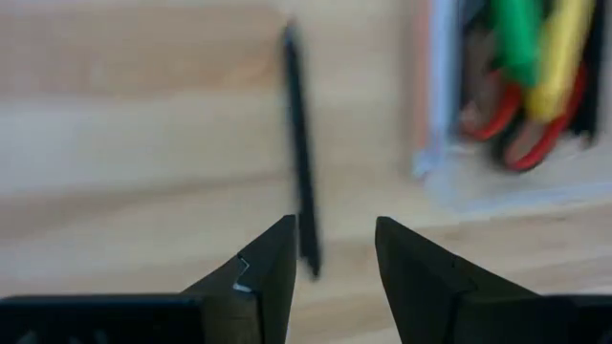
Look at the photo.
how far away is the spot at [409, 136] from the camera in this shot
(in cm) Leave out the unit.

19.2

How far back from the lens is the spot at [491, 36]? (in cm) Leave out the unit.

17.0

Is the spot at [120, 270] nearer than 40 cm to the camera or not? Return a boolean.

true

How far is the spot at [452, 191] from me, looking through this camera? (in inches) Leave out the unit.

8.3

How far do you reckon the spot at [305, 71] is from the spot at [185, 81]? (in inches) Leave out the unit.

2.5

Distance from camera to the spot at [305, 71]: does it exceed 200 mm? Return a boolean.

false

